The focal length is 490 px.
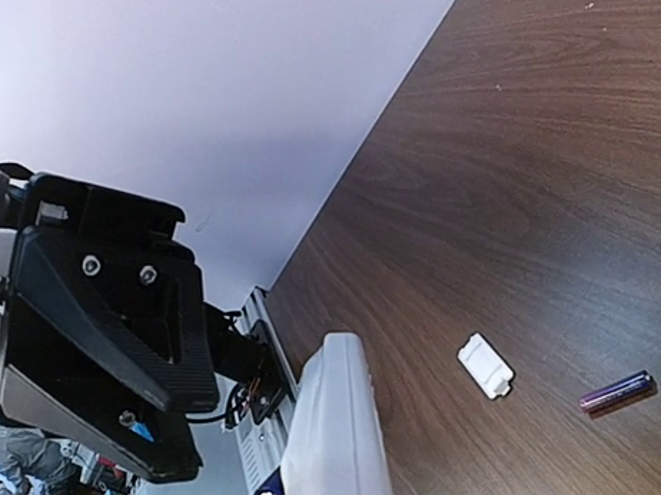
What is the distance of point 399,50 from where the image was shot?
792mm

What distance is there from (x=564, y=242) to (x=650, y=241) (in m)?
0.072

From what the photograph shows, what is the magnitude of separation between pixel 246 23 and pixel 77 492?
128.18 inches

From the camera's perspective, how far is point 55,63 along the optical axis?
642mm

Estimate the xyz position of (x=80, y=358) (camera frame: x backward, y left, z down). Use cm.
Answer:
(-15.0, 8.6, 3.8)

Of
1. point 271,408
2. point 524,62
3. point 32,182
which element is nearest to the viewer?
point 32,182

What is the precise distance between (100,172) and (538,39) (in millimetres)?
648

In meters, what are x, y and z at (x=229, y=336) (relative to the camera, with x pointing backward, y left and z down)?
(-0.612, 0.130, 0.115)

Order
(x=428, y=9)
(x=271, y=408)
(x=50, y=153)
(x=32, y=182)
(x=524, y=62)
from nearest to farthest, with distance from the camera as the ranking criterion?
(x=32, y=182) < (x=524, y=62) < (x=271, y=408) < (x=50, y=153) < (x=428, y=9)

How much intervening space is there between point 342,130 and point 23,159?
53.1 centimetres

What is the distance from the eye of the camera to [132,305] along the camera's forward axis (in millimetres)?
153

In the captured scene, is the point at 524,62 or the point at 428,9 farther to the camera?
the point at 428,9

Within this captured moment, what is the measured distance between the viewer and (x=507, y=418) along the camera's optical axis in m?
0.292

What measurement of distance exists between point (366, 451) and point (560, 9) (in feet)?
1.812

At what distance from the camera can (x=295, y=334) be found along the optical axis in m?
0.624

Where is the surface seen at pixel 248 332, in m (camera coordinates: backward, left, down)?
(-0.735, 0.127, 0.131)

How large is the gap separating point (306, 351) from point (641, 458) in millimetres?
420

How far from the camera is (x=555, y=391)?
0.271 meters

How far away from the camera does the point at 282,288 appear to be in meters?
0.740

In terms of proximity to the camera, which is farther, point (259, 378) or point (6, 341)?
point (259, 378)

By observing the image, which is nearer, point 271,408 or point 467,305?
point 467,305

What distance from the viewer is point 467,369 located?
1.137 feet

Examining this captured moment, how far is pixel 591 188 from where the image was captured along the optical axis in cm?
32.5
